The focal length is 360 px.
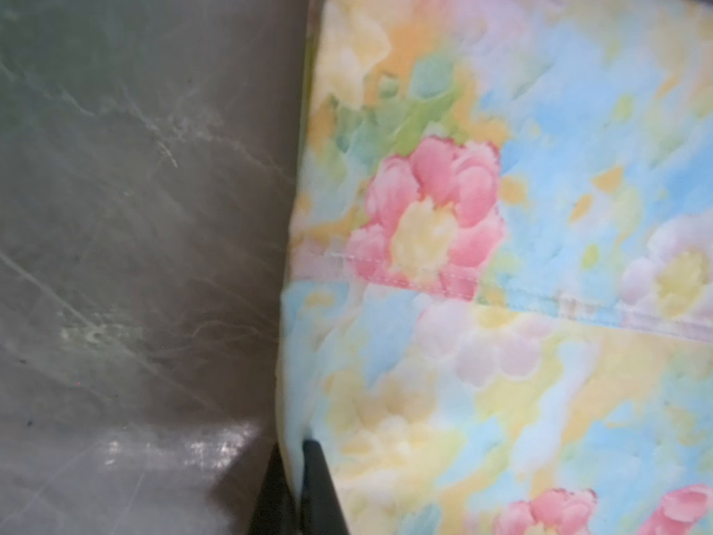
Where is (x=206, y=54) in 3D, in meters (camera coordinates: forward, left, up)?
(0.086, 0.039, 0.052)

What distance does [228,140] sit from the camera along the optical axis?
3.58 inches

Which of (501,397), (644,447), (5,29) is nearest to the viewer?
(5,29)

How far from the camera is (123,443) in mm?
95

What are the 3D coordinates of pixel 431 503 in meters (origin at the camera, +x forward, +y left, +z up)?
(0.120, -0.022, -0.070)

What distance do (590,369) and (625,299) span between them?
0.073 feet

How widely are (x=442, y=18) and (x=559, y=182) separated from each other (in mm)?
52

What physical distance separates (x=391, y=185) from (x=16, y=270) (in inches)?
3.92

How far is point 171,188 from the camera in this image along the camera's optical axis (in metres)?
0.089

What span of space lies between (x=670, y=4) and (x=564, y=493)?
14.0 cm

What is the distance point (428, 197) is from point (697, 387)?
0.381ft

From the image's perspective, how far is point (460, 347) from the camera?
0.111 m

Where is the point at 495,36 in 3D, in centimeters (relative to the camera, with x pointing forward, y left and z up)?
(9.5, -3.4, 5.4)

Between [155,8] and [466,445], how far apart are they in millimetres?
144

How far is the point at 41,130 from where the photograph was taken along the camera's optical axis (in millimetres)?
76

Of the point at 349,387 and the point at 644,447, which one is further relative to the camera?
the point at 644,447

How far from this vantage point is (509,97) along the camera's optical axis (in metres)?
0.098

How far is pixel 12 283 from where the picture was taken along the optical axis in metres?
0.079

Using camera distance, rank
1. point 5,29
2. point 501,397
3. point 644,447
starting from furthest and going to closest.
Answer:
point 644,447 → point 501,397 → point 5,29

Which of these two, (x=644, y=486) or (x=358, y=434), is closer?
(x=358, y=434)

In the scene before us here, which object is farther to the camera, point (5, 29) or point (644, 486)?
point (644, 486)

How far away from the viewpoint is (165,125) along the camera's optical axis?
86 millimetres

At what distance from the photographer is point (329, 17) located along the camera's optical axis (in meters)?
0.087
